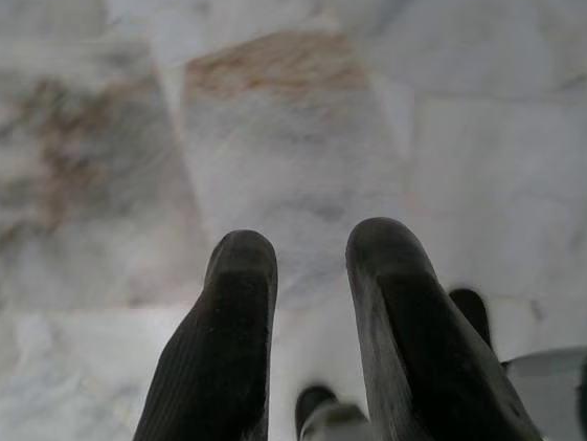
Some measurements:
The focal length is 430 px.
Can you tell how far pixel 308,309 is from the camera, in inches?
Measured from the camera, pixel 308,309 is 25.3 inches away.
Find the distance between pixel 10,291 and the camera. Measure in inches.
The depth of pixel 10,291 is 24.6 inches.
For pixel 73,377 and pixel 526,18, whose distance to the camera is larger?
Given pixel 73,377 and pixel 526,18, the farther one from the lens is pixel 526,18.
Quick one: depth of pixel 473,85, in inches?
Relative to the camera, pixel 473,85 sits at a depth of 29.6 inches.
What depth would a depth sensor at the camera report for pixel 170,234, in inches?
Pixel 170,234 appears at a camera distance of 25.3 inches.
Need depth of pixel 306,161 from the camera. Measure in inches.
Relative to the camera, pixel 306,161 sits at a depth of 26.0 inches.
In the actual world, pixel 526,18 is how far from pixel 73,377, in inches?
The distance of pixel 526,18 from pixel 73,377 is about 40.7 inches.
